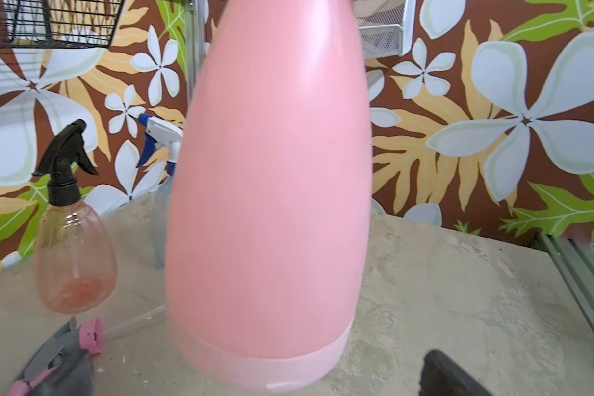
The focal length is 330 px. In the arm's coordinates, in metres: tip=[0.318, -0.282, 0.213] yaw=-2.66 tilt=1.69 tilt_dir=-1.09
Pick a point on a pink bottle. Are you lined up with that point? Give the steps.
Pink bottle: pixel (268, 198)
Where the gripper would land if lowered vertically: below the image
Gap right in the image ≈ 0.003 m
Gap up in the image ≈ 0.027 m
Image right, in the arm's axes = (cos(yaw), sin(yaw)) = (cos(-2.66), sin(-2.66)) = (-0.886, -0.463)
Image up, in the arm's axes = (-sin(yaw), cos(yaw)) = (0.463, -0.886)
Move = gap right × image right + gap up × image up = 0.003 × (-0.886, -0.463) + 0.027 × (0.463, -0.886) = (0.010, -0.025) m
Goal = tip + move = (0.318, -0.282) + (0.010, -0.025) = (0.328, -0.307) m
Distance to move = √(0.010² + (-0.025)²) = 0.027 m
Lined up (within 0.02 m)? 0.027 ≥ 0.02, so no
